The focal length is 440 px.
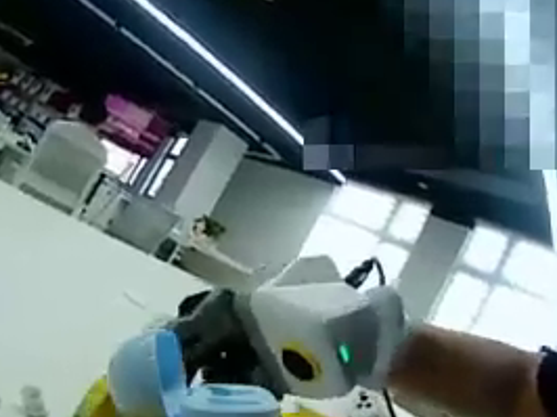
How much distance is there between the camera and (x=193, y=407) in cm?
8.6

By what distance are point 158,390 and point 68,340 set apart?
356 millimetres

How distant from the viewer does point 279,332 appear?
8.87 inches

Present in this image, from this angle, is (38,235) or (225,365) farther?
(38,235)

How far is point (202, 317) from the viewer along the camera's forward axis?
24.1 centimetres

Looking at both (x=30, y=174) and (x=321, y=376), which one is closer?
(x=321, y=376)

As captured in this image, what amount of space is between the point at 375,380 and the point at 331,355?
1.69 inches

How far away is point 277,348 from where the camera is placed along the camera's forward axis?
0.759ft

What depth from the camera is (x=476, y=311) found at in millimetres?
4613

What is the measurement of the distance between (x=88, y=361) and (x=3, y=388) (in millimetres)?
135

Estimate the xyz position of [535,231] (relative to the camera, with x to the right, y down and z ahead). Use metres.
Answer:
(3.009, 0.265, 4.513)

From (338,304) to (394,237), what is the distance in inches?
216.26

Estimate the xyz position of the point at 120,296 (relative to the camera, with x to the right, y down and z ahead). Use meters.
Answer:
(-0.249, 0.141, 0.658)

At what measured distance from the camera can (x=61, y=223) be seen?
3.116 feet

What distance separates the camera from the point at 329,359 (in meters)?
0.213

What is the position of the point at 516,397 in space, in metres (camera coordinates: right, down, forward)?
(0.233, 0.177, 0.351)

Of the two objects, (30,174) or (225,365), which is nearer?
(225,365)

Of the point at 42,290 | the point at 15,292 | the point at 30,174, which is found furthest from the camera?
the point at 30,174

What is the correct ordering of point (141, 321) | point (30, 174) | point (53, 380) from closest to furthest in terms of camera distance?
1. point (53, 380)
2. point (141, 321)
3. point (30, 174)

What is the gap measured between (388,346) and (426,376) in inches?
6.25

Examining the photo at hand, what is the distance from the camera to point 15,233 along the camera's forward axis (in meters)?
0.617

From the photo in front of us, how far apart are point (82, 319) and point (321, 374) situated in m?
0.350

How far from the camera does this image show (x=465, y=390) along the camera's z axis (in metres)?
0.357
